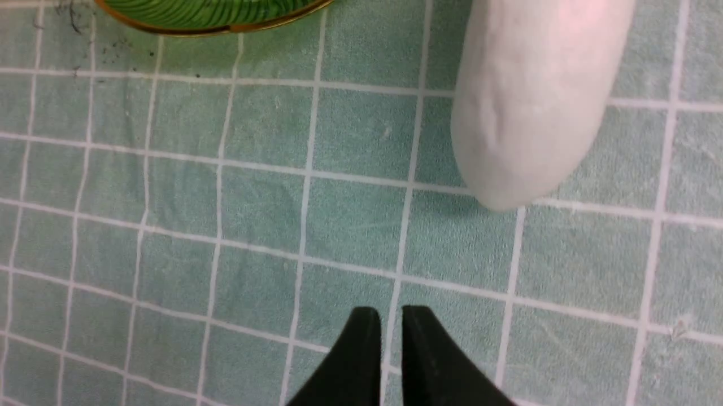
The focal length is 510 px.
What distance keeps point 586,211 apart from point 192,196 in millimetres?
187

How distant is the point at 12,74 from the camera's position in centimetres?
31.3

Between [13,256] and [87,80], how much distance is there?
0.386 feet

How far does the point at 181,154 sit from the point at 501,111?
0.173 metres

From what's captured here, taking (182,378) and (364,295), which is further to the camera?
(182,378)

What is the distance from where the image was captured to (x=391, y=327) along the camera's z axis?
0.744ft

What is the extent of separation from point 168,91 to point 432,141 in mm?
145

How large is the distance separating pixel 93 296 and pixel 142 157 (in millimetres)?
84

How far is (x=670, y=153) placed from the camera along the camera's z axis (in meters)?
0.190

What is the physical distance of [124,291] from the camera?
0.917ft

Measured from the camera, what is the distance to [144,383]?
275mm

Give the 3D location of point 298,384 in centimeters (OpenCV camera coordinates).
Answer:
(-3.5, 8.2, 24.3)

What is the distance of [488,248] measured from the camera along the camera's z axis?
21.3 cm

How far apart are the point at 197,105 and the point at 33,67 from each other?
4.92 inches

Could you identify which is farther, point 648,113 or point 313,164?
point 313,164

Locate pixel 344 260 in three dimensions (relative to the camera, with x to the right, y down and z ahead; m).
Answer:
(-0.013, 0.022, 0.234)

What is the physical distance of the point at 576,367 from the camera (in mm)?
201

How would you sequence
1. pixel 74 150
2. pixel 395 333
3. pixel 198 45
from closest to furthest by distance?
pixel 395 333, pixel 198 45, pixel 74 150

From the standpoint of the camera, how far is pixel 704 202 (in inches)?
7.32

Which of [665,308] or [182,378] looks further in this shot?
[182,378]

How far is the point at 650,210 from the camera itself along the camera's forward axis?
0.192 m

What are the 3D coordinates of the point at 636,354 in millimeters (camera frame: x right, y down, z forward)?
(99, 54, 193)

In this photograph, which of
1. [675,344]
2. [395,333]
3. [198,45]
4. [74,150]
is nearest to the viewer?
[675,344]
